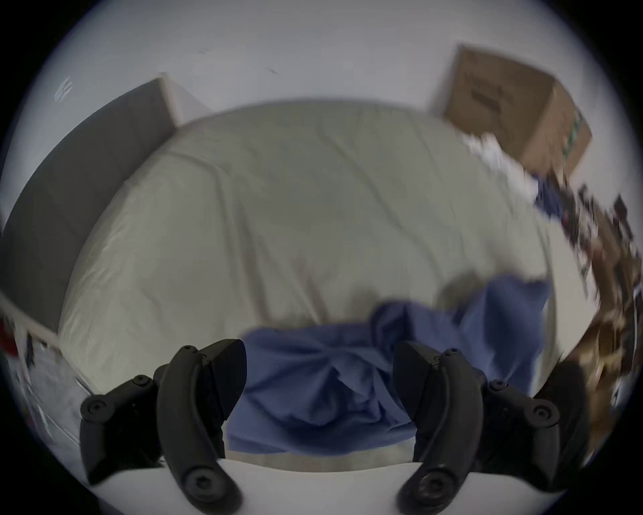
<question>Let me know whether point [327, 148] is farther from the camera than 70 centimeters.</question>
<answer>no</answer>
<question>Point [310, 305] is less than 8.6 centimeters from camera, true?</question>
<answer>no</answer>
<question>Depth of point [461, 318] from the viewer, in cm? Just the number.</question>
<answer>17.1</answer>
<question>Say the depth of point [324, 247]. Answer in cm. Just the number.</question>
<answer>22.7</answer>
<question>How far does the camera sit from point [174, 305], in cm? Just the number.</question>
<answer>19.2</answer>
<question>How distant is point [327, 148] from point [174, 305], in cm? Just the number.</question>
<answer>38.5</answer>
